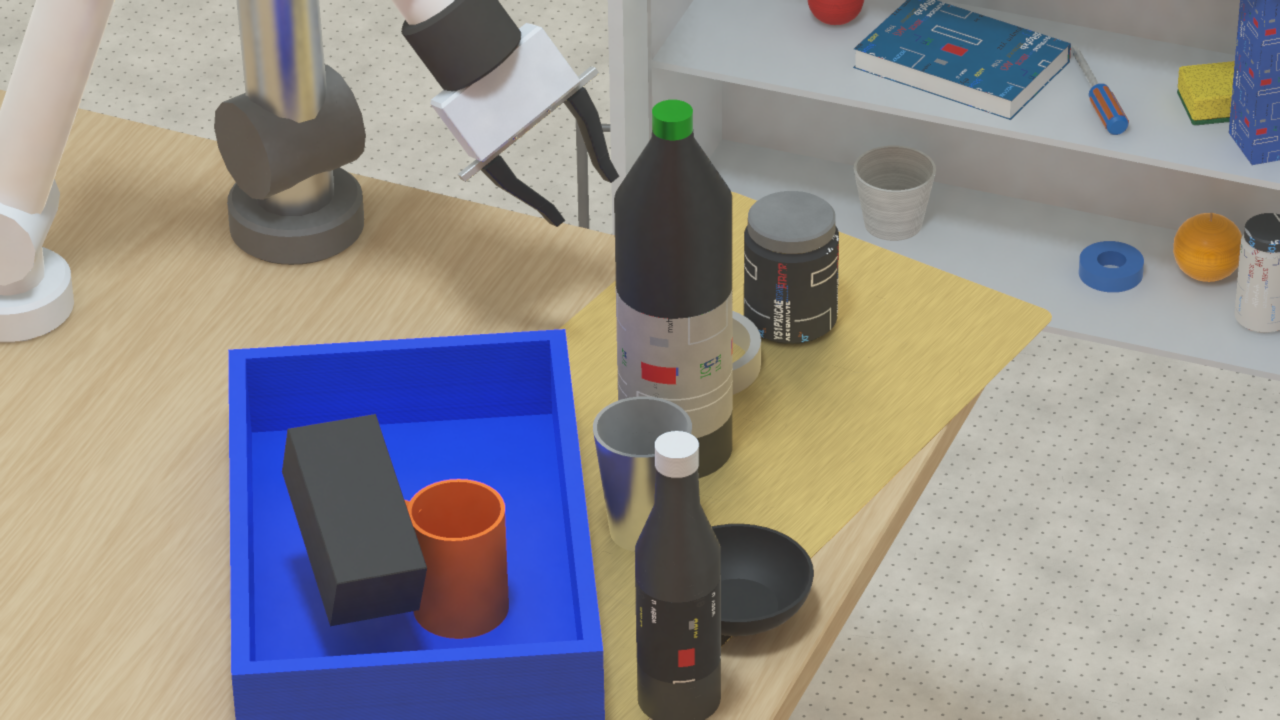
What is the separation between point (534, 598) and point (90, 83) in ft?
6.493

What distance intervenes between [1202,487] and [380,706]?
1545mm

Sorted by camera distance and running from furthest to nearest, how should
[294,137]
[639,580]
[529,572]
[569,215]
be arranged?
1. [569,215]
2. [294,137]
3. [529,572]
4. [639,580]

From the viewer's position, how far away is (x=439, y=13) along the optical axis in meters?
3.146

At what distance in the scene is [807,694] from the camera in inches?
158.66

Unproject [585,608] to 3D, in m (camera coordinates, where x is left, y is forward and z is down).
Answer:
(0.039, 2.959, 0.176)

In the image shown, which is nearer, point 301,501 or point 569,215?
point 301,501

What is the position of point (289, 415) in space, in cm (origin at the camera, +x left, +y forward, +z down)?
(27.2, 323.6, 4.3)

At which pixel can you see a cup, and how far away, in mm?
(632, 459), 3058 mm

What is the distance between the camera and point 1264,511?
4.244 metres

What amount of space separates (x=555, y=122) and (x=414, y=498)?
6.041ft

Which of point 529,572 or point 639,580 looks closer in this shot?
point 639,580

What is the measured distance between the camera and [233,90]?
4892 mm

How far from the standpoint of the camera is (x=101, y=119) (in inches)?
141.87

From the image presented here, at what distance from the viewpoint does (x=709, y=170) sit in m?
3.063

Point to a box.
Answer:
(353, 520)

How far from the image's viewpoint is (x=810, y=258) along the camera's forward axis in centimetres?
327.7

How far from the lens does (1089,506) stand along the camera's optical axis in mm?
4254

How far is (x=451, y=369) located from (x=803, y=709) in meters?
0.908
